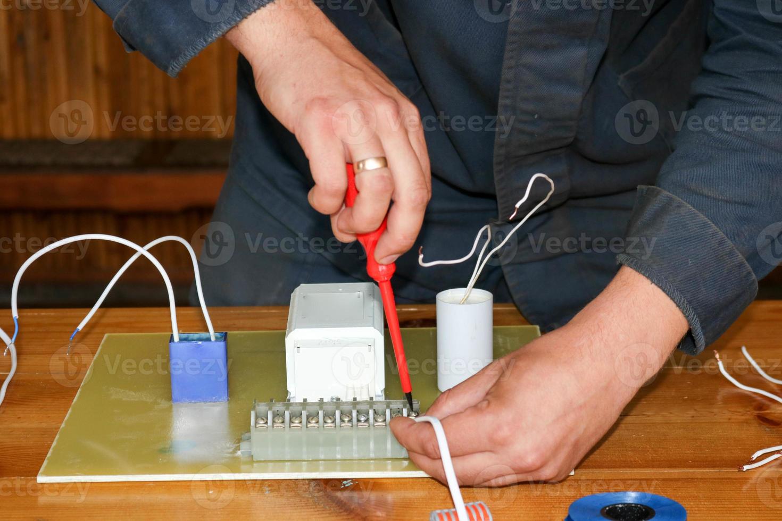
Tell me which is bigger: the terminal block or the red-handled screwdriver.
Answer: The red-handled screwdriver
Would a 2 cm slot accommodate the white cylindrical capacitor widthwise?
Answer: Nope
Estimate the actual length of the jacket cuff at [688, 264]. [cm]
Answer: Around 11.1 cm
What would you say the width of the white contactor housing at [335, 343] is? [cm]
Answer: Around 6.7 cm
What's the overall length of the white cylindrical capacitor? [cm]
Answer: Around 7.0 cm
